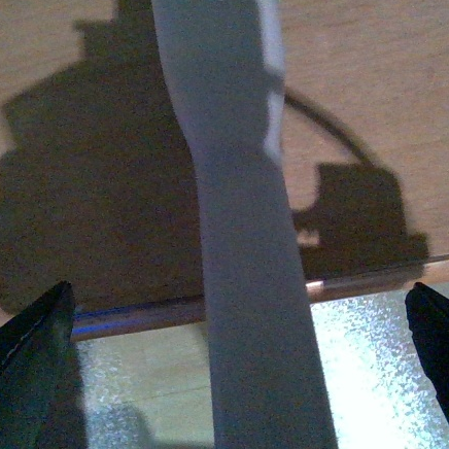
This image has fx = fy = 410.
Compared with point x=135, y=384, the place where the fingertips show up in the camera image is higher.
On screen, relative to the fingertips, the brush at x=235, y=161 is higher.
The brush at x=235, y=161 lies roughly 37 mm from the fingertips.
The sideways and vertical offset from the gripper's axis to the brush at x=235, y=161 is 1 mm right and 24 mm up.
